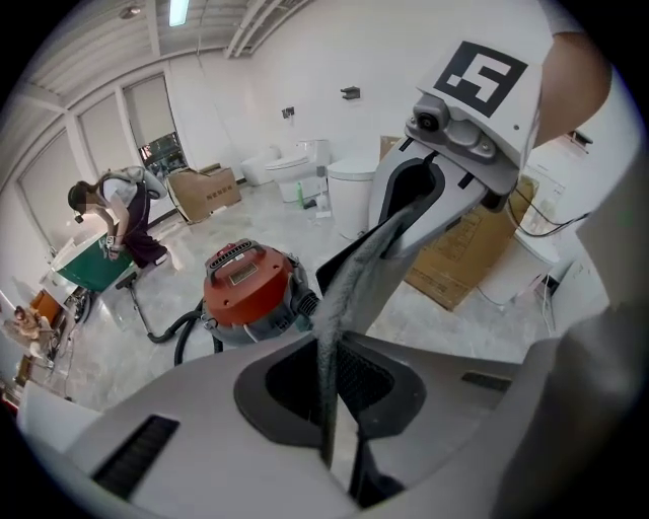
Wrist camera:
Along the camera's viewing axis, the spot at (422, 152) is 10.5 centimetres out.
The spot at (336, 122) is at a depth of 137.4 centimetres.
Seen from the camera, of the spot at (221, 335) and the spot at (437, 341) the further one is the spot at (437, 341).
In this image, the depth of the spot at (354, 145) is roughly 141.1 centimetres.
The spot at (424, 225) lies at roughly 11.0 centimetres from the camera.
The z-distance from the camera to the spot at (310, 298) is 30.5 centimetres.
